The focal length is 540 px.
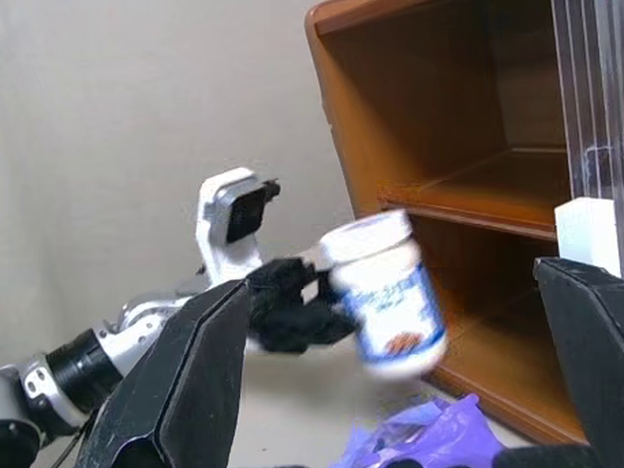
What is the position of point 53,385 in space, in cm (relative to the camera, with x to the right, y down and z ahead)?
(-15.8, 9.3, 33.1)

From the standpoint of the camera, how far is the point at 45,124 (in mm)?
664

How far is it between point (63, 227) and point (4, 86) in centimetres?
17.8

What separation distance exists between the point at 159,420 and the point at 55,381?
1.012ft

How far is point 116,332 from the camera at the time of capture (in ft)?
1.151

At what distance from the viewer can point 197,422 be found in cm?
7.4

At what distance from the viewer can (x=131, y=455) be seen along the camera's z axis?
6.4 centimetres

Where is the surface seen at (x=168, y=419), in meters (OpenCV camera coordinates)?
(-0.018, 0.023, 0.068)

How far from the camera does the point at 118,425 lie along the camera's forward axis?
0.219 feet

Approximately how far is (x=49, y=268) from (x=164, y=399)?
690 millimetres

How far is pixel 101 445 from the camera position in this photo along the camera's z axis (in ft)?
0.212

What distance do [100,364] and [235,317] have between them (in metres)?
0.280

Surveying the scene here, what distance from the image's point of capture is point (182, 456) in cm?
6.9

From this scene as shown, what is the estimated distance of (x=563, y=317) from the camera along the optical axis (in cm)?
9.1

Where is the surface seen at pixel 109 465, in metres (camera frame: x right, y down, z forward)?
(-0.023, 0.027, 0.062)

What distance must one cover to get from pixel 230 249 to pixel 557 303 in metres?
0.273

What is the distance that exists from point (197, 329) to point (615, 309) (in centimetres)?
6.3

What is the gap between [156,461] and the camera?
65 millimetres
